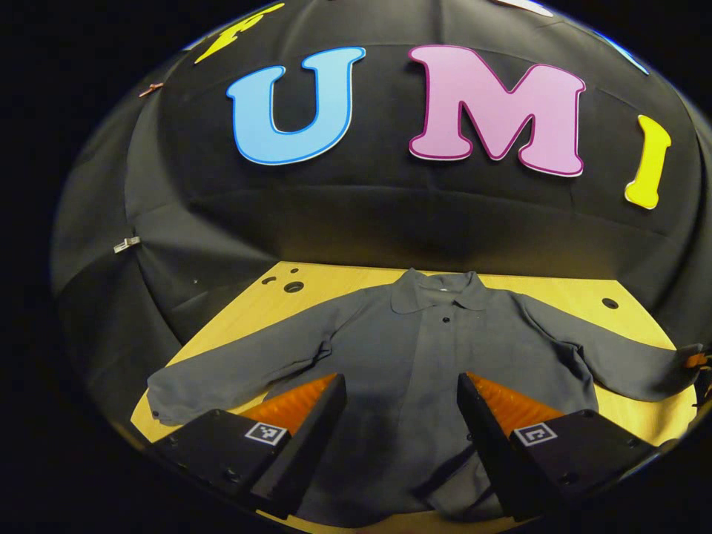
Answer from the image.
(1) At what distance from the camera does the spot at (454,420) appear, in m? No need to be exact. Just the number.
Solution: 0.21
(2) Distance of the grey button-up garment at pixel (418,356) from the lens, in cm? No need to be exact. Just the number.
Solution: 34
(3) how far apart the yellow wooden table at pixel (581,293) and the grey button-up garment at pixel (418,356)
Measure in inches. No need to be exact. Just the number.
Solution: 18
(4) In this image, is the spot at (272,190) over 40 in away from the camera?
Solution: Nope
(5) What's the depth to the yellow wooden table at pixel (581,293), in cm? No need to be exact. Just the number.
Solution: 38
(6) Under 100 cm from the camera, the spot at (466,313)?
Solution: Yep
